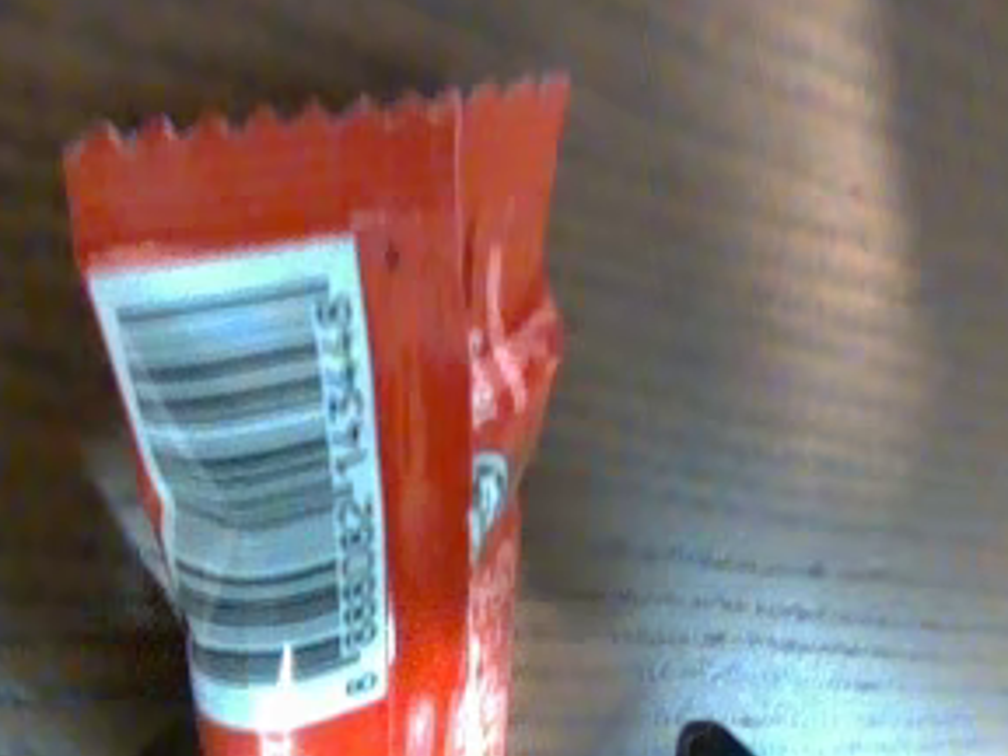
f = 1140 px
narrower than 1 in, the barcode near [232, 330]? Yes.
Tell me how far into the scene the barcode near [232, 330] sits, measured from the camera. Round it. About 0.07 m.
